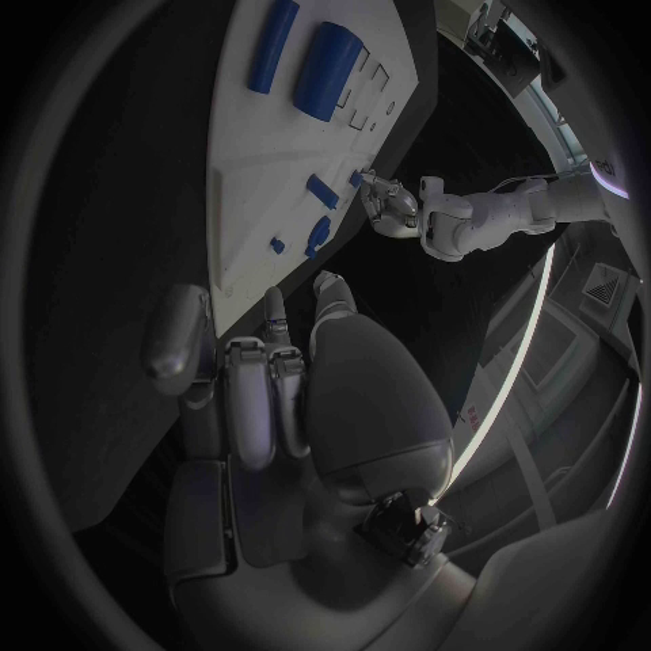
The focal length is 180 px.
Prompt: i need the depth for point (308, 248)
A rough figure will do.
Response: 14 in

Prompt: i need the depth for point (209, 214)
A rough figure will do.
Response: 4 in

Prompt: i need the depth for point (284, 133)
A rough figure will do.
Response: 5 in

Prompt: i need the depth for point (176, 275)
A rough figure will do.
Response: 5 in

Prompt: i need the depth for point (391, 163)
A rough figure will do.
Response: 19 in

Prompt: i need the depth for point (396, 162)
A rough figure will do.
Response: 20 in

